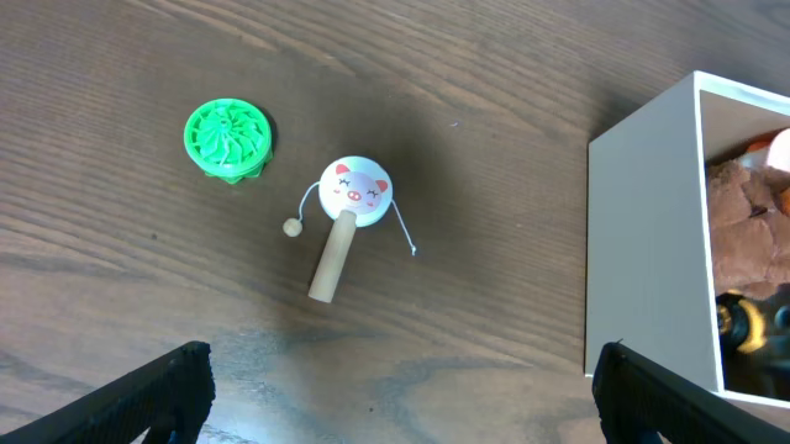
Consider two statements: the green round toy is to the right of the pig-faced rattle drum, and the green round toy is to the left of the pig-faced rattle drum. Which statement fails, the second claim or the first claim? The first claim
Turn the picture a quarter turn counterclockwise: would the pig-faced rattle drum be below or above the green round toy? Above
